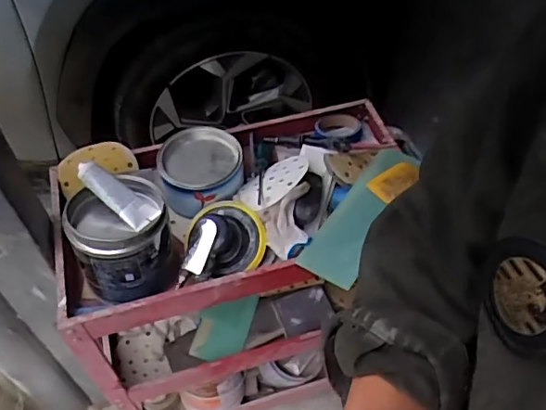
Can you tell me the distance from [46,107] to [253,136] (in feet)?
2.000

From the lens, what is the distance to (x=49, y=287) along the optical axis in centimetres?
90.2

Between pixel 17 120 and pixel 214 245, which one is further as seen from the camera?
pixel 17 120

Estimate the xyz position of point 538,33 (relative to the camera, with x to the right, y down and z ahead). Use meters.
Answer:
(0.144, -0.093, 0.287)

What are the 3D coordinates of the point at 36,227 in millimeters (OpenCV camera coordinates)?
(-360, 35, 806)

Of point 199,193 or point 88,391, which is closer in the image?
point 199,193

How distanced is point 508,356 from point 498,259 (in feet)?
0.184

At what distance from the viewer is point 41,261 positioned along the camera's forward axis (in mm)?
849

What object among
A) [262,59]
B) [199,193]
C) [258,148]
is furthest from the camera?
[262,59]

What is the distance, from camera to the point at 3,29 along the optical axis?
3.627ft

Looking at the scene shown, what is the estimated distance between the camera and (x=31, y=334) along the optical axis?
1.017m

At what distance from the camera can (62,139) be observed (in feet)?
4.613

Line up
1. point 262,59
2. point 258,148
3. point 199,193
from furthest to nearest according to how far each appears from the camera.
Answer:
point 262,59 → point 258,148 → point 199,193

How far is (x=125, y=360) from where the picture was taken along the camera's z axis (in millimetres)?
1081

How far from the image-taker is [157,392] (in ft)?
3.389

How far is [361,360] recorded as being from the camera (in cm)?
35.3

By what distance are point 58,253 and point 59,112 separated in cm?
62.8

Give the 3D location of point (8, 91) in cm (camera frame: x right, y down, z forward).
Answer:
(-62.2, -26.8, 124.6)

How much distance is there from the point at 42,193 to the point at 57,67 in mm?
637

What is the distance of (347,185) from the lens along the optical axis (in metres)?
0.932

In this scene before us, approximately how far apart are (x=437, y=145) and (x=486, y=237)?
89 mm

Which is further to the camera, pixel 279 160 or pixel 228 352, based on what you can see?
pixel 228 352
